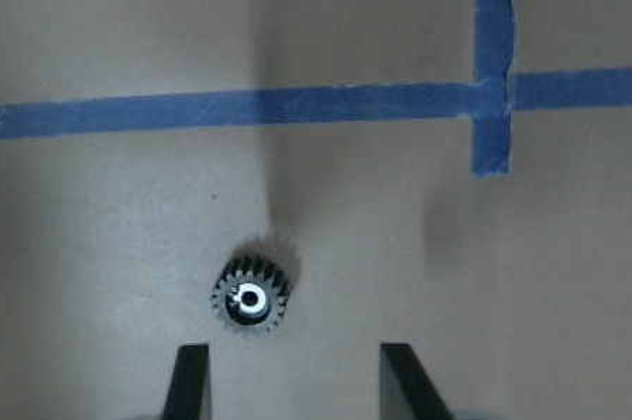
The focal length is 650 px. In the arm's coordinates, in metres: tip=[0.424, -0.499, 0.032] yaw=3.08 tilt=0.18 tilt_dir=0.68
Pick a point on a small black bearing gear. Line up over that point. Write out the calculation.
Small black bearing gear: pixel (250, 293)
Spot straight below the gripper: (302, 317)
Gap right in the image: about -0.015 m
Gap up in the image: about 0.009 m
Image right, in the arm's axes = (cos(yaw), sin(yaw)) = (cos(3.08), sin(3.08)) = (-0.998, 0.062)
Image up, in the arm's axes = (-sin(yaw), cos(yaw)) = (-0.062, -0.998)
Move = gap right * image right + gap up * image up = -0.015 * (-0.998, 0.062) + 0.009 * (-0.062, -0.998) = (0.014, -0.010) m
Goal = tip + move = (0.424, -0.499) + (0.014, -0.010) = (0.438, -0.509) m
Distance to move = sqrt(0.014^2 + (-0.010)^2) = 0.017 m
Lined up before the move (within 0.02 m)? 0.017 < 0.02, so yes
